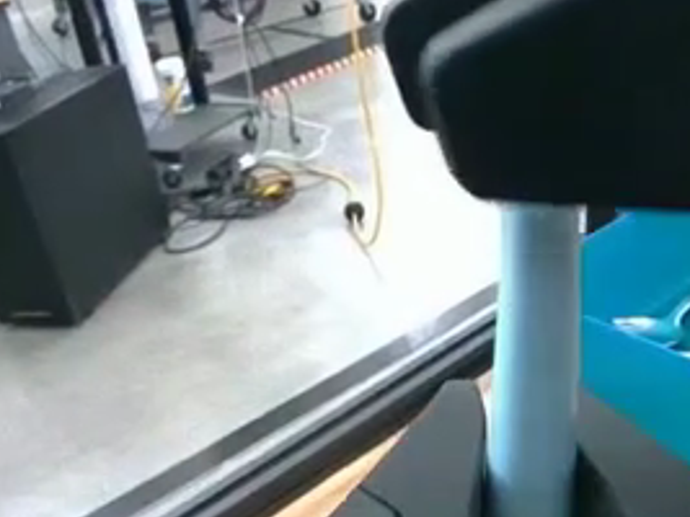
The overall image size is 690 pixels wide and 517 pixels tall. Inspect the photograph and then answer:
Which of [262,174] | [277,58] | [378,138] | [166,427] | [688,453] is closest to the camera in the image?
[688,453]

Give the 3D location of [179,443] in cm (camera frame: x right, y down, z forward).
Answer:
(-34.7, 39.5, 182.8)

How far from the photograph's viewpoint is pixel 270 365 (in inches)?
80.15

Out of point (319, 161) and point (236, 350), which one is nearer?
point (236, 350)

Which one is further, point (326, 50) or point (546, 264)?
point (326, 50)

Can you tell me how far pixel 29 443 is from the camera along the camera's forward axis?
1931 mm

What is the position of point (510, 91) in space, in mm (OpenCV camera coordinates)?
(12, -12, 59)

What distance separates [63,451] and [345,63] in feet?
9.514

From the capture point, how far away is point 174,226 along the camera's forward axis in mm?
2879

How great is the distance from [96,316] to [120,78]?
2.297ft

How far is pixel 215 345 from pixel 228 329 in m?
0.070

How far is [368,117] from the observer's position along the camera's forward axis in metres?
3.461

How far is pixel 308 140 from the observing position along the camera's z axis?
3406 mm

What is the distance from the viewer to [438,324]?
6.791ft

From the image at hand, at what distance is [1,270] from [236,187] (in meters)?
0.925

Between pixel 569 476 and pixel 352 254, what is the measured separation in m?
2.405

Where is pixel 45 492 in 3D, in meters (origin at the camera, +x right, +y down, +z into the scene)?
(-0.605, 0.478, 1.771)

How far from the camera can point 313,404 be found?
6.105ft

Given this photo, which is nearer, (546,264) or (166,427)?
(546,264)

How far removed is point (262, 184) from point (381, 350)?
1.147m

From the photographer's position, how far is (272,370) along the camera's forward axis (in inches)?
79.16

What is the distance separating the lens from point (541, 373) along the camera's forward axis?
0.076 metres

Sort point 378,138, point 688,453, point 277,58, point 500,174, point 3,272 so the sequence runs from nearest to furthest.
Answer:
point 500,174 → point 688,453 → point 3,272 → point 378,138 → point 277,58
